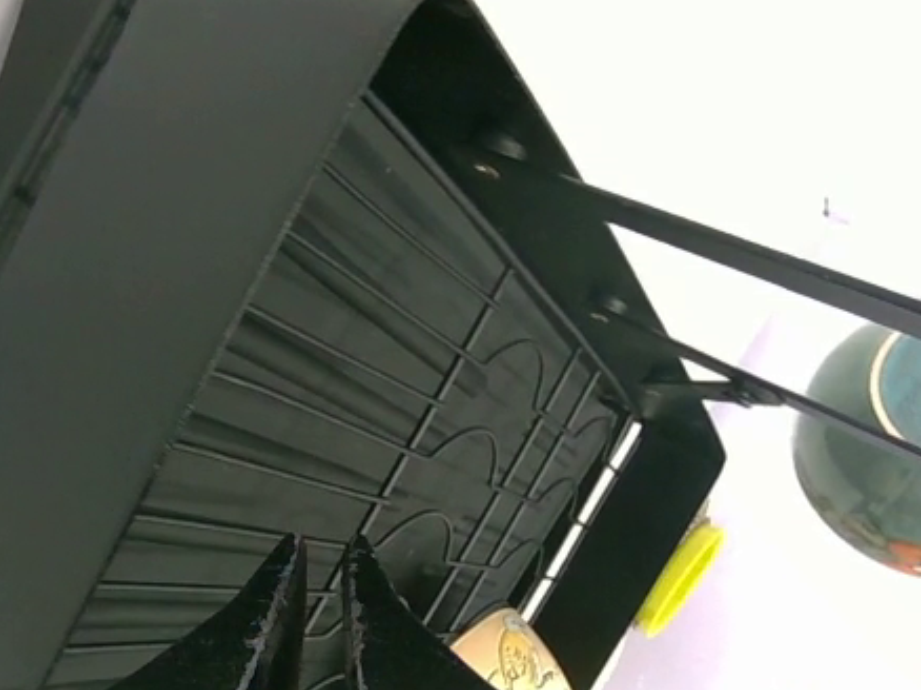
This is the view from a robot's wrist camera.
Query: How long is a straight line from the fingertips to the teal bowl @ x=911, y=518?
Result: 37.4 cm.
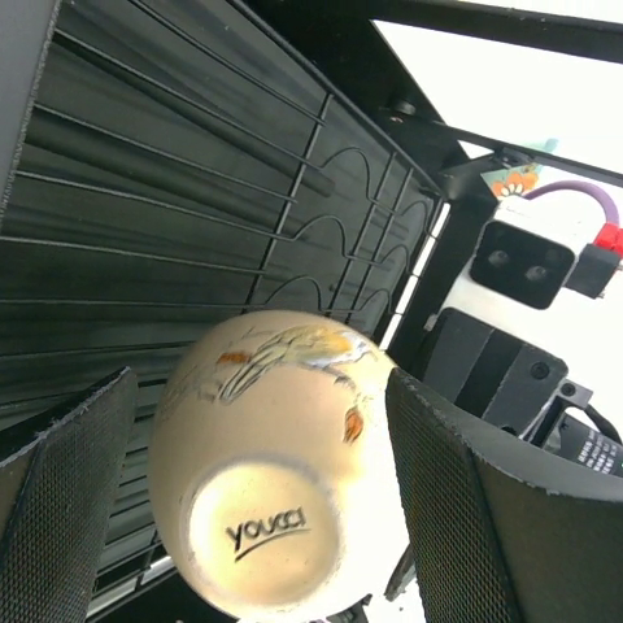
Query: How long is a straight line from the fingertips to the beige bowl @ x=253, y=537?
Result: 3.8 cm.
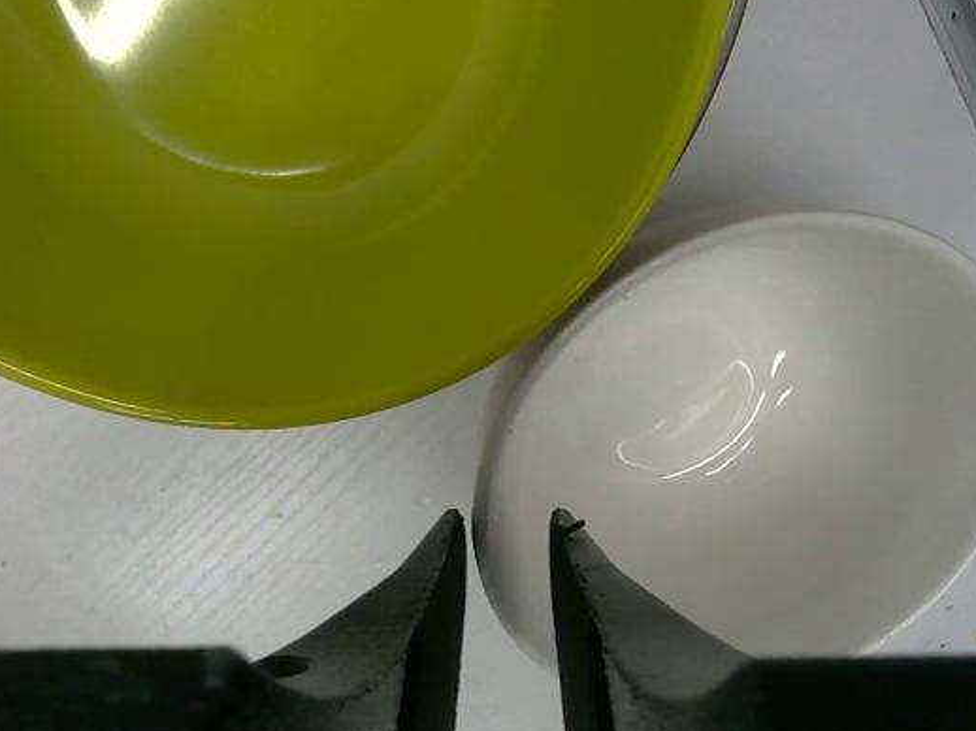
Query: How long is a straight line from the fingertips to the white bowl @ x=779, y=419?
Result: 7.8 cm.
